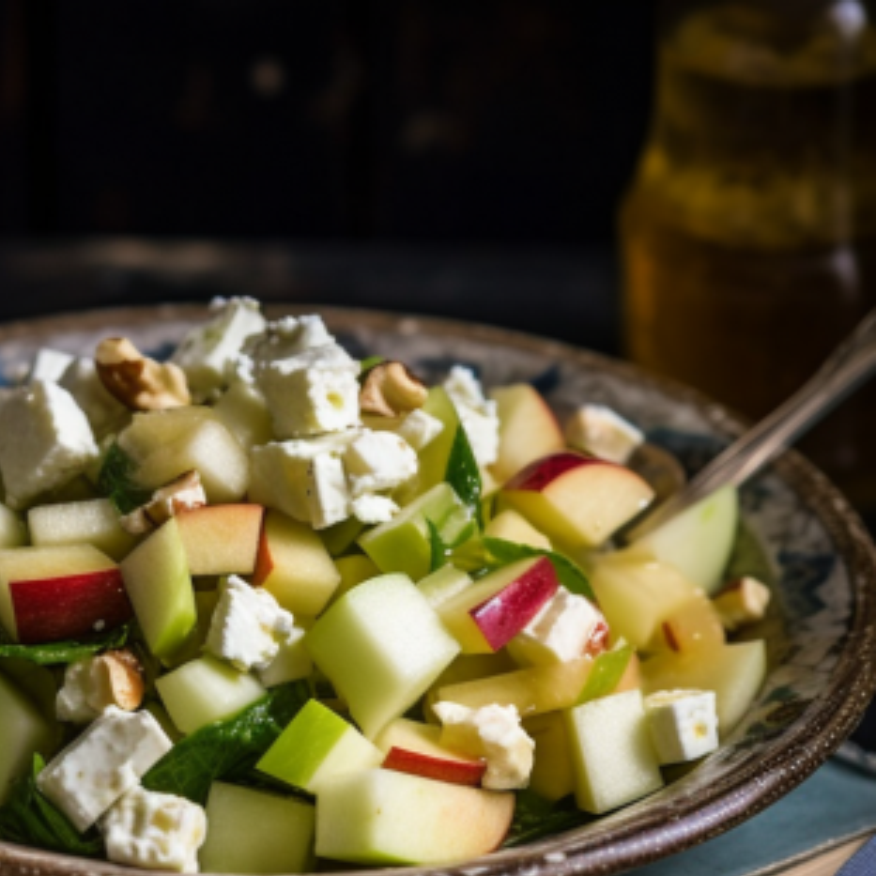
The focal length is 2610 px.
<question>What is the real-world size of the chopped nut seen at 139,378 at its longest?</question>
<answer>roughly 2 cm</answer>
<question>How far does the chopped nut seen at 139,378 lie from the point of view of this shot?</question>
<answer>roughly 47 cm</answer>
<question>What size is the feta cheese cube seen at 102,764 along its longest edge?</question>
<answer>roughly 2 cm</answer>
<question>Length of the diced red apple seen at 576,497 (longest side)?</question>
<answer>roughly 3 cm</answer>
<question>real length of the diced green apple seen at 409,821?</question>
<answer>roughly 3 cm</answer>
